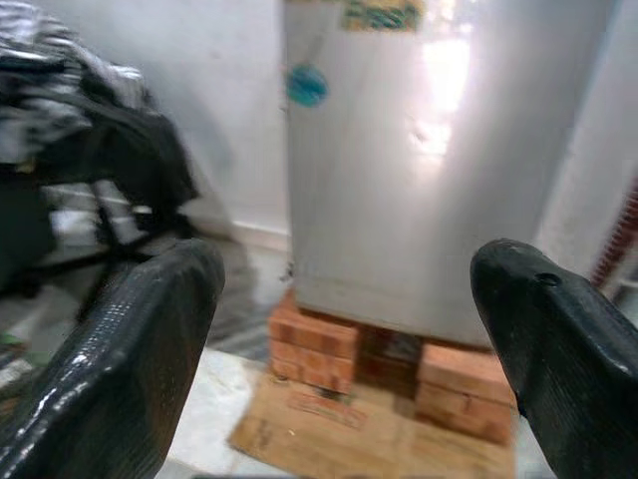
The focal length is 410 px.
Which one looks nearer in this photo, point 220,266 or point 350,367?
point 220,266

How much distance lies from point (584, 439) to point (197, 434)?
38.24 inches

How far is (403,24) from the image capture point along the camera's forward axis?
1.793ft

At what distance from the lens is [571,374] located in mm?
65

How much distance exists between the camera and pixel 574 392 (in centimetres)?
6.4

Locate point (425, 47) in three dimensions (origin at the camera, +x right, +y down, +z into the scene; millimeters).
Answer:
(143, -264, 554)

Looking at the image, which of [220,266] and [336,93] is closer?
[220,266]

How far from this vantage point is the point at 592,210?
1046 millimetres

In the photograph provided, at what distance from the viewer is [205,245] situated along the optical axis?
0.322 ft

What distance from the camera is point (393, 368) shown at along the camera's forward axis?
1026mm

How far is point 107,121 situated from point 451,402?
3.218ft

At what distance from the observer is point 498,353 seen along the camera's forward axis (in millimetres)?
91

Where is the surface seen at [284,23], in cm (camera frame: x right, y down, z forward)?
(-5.4, -32.1, 59.8)

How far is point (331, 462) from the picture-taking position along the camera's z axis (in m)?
0.839

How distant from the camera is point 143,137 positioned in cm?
96.1

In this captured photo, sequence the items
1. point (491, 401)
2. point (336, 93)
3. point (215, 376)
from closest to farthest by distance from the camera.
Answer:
point (336, 93) → point (491, 401) → point (215, 376)

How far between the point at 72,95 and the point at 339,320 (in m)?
0.775

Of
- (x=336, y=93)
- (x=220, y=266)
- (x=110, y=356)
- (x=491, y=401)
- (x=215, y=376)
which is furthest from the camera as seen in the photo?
(x=215, y=376)

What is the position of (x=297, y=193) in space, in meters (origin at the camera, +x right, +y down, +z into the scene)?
(-0.044, -0.086, 0.756)

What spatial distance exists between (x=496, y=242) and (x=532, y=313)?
0.026 meters

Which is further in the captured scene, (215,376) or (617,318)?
(215,376)

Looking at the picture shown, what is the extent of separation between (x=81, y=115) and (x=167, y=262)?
101.0cm

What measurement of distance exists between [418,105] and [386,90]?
5.2cm
